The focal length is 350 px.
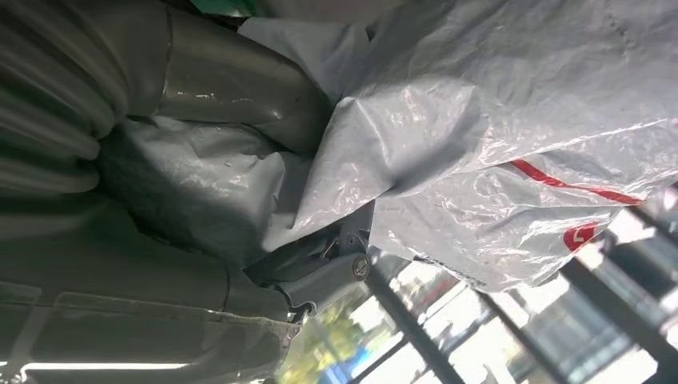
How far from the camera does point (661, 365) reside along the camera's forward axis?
197.8 centimetres

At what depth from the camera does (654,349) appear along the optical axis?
2.012 metres

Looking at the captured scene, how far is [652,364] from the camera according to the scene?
199.5 cm

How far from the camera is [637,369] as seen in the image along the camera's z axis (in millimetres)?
2015

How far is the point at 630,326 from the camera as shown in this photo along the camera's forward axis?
209.3 cm
